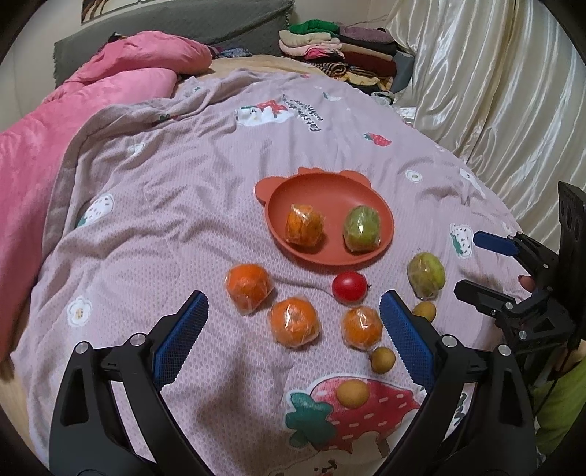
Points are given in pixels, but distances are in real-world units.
Question: I'm wondering how far the point at (234, 133) is from the point at (201, 394).
Answer: A string stretched from the point at (201, 394) to the point at (234, 133) would measure 38.6 cm.

Question: How far back from the point at (201, 394) is the point at (451, 95) along the optical axis?
Answer: Behind the point at (201, 394), at a greater camera distance, sits the point at (451, 95), by 87.7 cm.

Question: How far off is the point at (234, 133) from whoever took this picture?
Answer: Seen from the camera, the point at (234, 133) lies at a depth of 36.6 cm.

Question: Please report the distance between the lens and the point at (360, 318).
Answer: The camera sees the point at (360, 318) at a depth of 17.2 cm.

Question: distance camera the point at (343, 223)
Answer: From where the picture was taken, the point at (343, 223) is about 26.6 cm away.

Question: Can you tell how far the point at (201, 226) is from the camera?
Answer: The distance between the lens and the point at (201, 226) is 22.2 cm.

Question: Quick one: depth of the point at (434, 297)?
Answer: The point at (434, 297) lies at roughly 21.4 cm from the camera.

Question: how far the point at (201, 226) from the point at (451, 95)
Answer: The distance separating the point at (201, 226) and the point at (451, 95) is roughly 166.1 cm.

